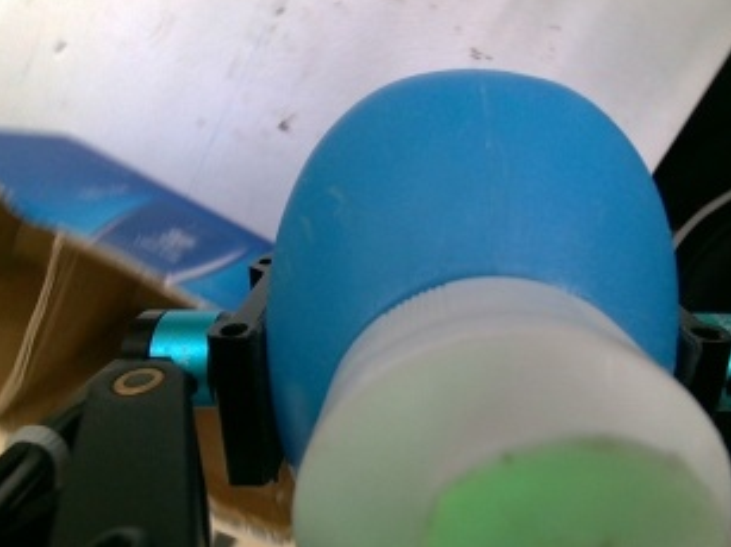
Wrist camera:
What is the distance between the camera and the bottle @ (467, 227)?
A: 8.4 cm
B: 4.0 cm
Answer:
A
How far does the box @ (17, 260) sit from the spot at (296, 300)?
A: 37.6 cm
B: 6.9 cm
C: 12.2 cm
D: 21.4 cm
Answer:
A
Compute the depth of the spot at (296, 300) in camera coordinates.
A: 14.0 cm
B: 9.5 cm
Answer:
B
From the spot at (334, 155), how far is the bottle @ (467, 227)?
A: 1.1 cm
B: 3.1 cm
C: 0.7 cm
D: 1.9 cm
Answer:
B
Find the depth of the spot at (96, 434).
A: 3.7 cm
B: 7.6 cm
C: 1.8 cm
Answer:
B
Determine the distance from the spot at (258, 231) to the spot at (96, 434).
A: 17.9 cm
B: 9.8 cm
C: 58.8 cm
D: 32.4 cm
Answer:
D
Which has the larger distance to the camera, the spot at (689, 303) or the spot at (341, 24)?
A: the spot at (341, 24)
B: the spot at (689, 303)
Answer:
B
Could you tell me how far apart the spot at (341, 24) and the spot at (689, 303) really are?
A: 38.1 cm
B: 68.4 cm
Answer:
A
